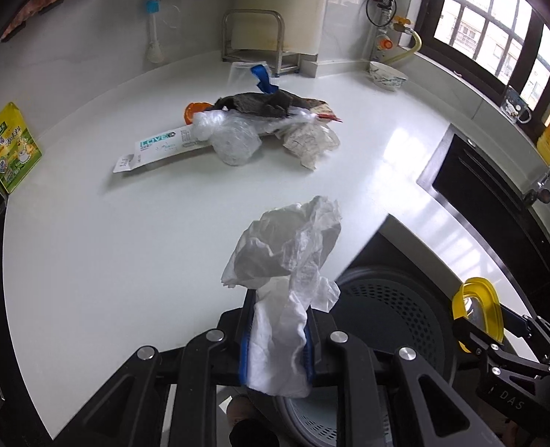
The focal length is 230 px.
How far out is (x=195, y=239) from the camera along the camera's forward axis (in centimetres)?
20.4

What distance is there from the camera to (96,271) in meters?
0.17

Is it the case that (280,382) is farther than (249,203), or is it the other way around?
(249,203)

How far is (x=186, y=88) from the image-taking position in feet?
1.30

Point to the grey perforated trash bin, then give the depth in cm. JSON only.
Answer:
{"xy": [399, 306], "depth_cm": 31.3}

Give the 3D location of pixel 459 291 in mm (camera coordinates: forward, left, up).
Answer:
(136, -153, -54)

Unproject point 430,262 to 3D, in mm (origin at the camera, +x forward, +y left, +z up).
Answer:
(227, -189, -44)

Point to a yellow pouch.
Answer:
(12, 151)

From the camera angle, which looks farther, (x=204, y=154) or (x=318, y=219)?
(x=204, y=154)

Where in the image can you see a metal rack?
(254, 40)

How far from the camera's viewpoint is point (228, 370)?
63mm

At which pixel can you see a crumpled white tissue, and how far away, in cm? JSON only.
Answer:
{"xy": [288, 247], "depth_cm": 9.5}

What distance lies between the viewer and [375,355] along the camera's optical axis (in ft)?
0.22

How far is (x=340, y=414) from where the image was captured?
0.141 feet

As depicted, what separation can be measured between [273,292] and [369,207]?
0.634ft

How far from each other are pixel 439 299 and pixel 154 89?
2.244ft

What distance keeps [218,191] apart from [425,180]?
0.30 meters

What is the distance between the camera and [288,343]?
7.9 cm

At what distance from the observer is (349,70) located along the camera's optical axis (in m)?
0.54

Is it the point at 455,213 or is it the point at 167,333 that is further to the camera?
the point at 455,213

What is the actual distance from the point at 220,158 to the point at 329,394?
1.551ft
